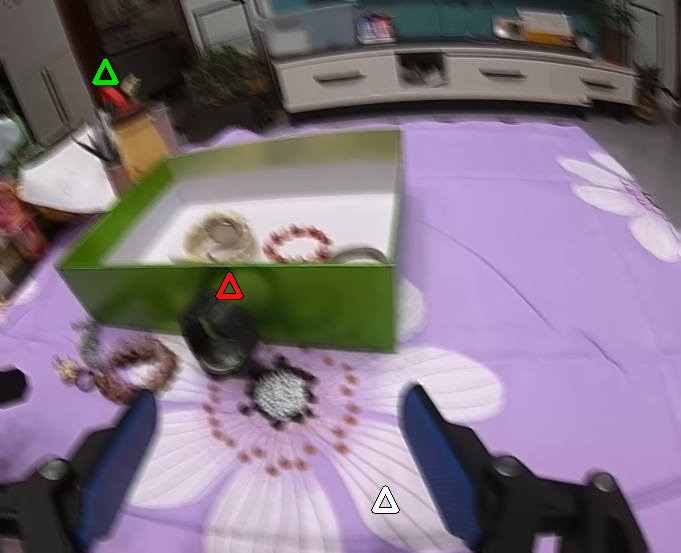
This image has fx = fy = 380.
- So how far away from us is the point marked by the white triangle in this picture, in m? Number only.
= 0.171
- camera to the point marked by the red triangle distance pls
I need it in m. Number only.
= 0.225
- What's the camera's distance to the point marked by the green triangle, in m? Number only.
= 2.058
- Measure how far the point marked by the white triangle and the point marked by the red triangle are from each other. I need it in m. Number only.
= 0.155
